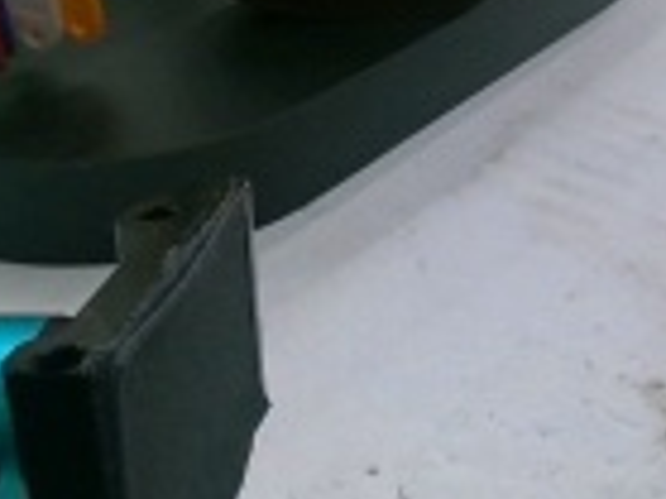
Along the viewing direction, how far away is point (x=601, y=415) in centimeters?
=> 21.4 centimetres, roughly.
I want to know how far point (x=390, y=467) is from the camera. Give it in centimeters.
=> Depth: 20.7 centimetres.
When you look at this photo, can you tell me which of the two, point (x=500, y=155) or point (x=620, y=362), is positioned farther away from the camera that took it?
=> That would be point (x=500, y=155).
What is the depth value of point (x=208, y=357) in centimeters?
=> It's about 9.5 centimetres away.
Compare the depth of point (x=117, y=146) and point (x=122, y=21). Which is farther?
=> Point (x=122, y=21), I'd say.
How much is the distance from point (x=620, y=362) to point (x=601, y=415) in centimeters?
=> approx 1.7 centimetres
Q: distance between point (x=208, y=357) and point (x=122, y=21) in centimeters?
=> Somewhere around 27.6 centimetres.
